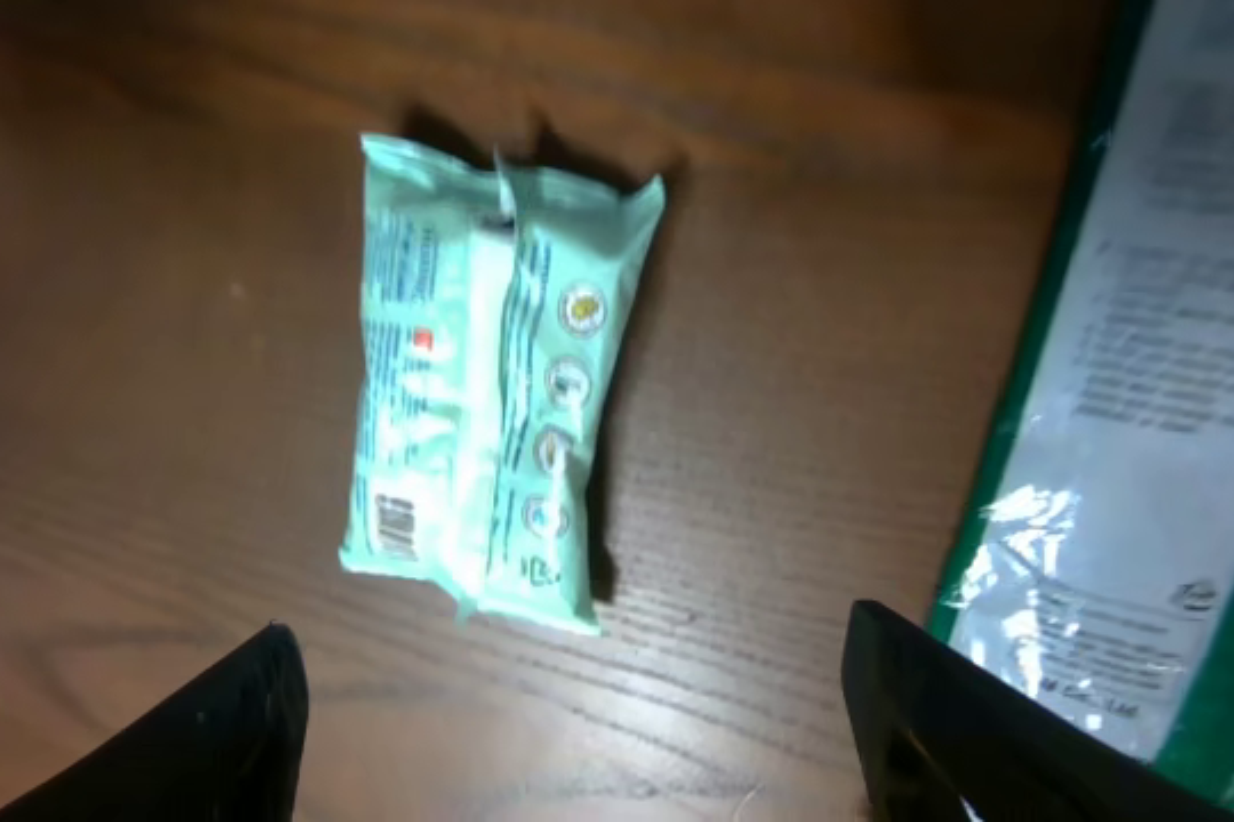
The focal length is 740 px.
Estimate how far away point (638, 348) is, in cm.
20.3
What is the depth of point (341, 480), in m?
0.240
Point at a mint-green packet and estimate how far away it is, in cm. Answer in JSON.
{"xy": [508, 247], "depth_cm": 18.1}
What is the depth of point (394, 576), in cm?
23.0
